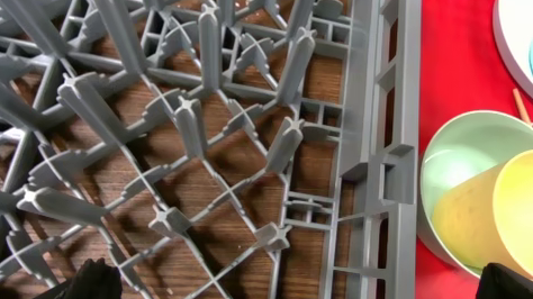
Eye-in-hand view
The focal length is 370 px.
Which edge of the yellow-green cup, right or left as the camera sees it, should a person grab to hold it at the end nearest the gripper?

left

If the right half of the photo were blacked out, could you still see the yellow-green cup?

no

